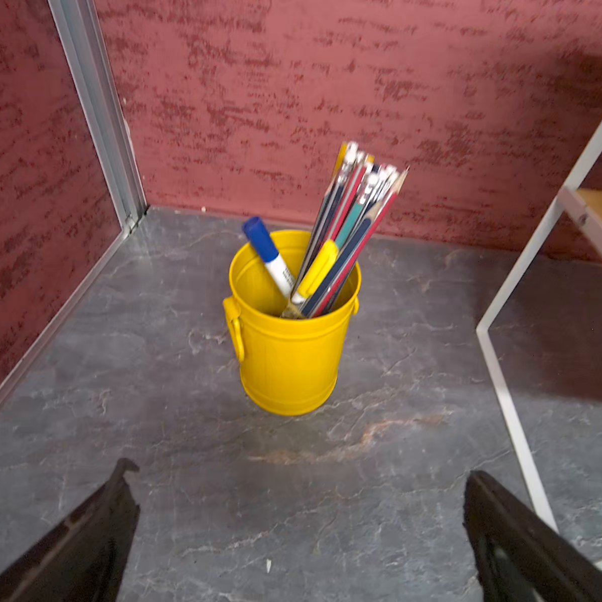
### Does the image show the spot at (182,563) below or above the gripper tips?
Below

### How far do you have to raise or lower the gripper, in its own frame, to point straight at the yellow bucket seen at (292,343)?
Down: 38 mm

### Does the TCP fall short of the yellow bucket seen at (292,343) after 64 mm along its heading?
Yes

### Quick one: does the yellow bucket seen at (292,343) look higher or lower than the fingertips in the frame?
Higher

